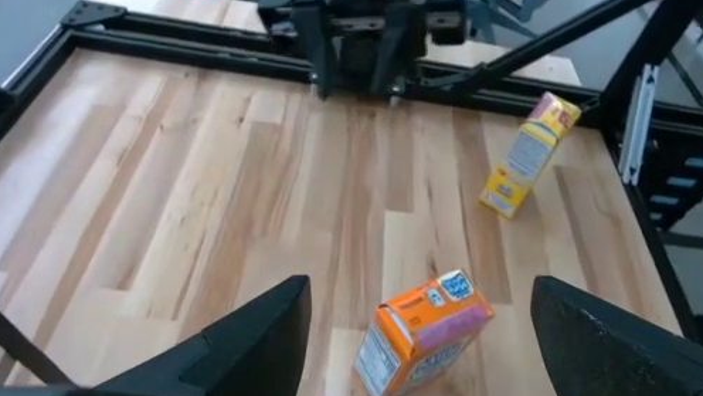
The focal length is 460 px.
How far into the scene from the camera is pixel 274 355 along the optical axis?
0.265ft

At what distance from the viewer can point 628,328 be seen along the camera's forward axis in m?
0.072

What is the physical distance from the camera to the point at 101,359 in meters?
0.372

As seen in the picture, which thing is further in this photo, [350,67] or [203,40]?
[203,40]

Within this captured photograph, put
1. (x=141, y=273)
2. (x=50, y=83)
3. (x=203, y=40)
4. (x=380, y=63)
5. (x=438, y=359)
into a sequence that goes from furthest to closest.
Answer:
(x=203, y=40) → (x=50, y=83) → (x=141, y=273) → (x=380, y=63) → (x=438, y=359)

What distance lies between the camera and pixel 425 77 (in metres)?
0.662

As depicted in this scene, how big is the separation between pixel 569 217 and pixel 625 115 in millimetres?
207

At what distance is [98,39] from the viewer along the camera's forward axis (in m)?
0.619

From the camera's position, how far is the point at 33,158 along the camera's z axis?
19.63 inches

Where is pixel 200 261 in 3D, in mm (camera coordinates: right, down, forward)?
(-141, 60, 440)

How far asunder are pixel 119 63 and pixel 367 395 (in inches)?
20.41

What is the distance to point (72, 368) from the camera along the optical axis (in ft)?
1.201

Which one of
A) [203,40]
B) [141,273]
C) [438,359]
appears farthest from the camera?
[203,40]

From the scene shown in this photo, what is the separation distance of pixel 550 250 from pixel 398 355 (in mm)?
288

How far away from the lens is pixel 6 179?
1.566ft

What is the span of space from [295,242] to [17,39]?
7.161 ft

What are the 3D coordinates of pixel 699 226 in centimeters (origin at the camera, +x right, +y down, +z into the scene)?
(147.8, 11.8, 182.4)

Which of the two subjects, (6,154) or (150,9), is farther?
(150,9)

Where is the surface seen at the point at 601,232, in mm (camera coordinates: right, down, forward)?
(298, 40, 523)

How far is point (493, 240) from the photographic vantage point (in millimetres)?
497

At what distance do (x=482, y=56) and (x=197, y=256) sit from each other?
54.7cm

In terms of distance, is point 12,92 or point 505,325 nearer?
point 505,325

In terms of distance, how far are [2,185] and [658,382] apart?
56.5 centimetres
